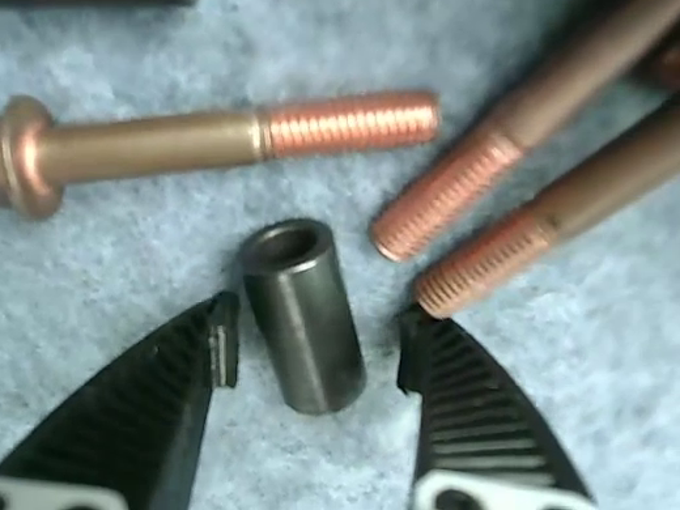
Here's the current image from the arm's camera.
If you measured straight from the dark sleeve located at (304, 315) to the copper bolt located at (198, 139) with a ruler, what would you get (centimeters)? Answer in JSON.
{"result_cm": 3.6}
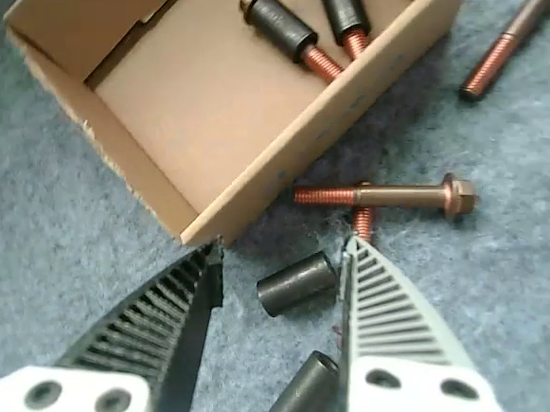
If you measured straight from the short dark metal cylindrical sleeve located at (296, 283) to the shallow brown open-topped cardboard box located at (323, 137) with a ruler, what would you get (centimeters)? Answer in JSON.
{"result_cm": 6.5}
